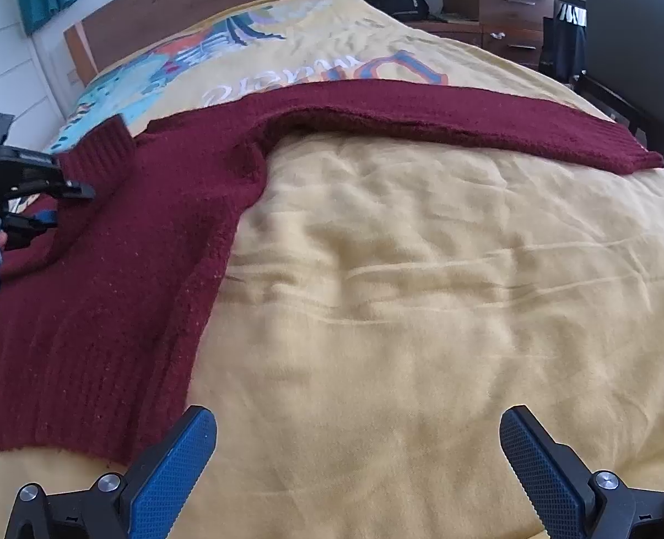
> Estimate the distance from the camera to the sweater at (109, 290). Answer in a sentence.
The camera's distance to the sweater at (109, 290) comes out to 8.6 in.
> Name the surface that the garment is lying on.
A bed with a yellow cover
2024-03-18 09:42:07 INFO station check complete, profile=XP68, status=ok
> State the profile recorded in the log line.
XP68
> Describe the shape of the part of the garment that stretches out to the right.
It is a long, narrow strip that bends away from the body of the garment.
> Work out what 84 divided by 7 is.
84 divided by 7 is 12.
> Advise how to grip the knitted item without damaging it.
Pinch a thick fold of the fabric gently and lift slowly so the knit doesn't snag or stretch.
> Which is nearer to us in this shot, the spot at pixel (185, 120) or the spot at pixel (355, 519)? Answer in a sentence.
In this photo, of the spot at pixel (185, 120) and the spot at pixel (355, 519), the one closer to the camera is the spot at pixel (355, 519).
